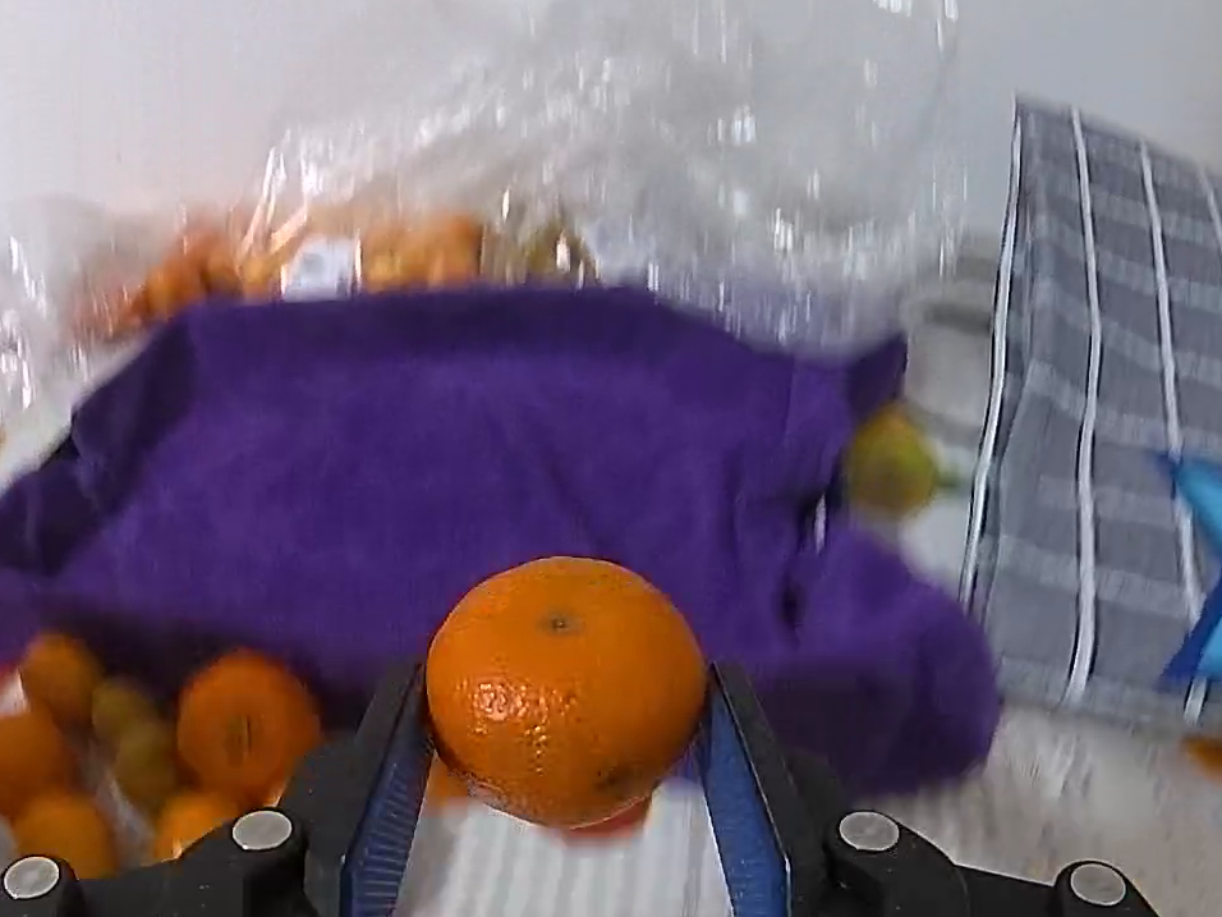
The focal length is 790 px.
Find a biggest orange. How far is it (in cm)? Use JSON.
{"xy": [566, 674], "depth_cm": 10.3}
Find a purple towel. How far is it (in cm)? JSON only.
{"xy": [297, 484], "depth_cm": 31.2}
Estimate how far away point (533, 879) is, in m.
0.183
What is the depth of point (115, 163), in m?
0.531
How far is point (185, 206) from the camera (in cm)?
54.7
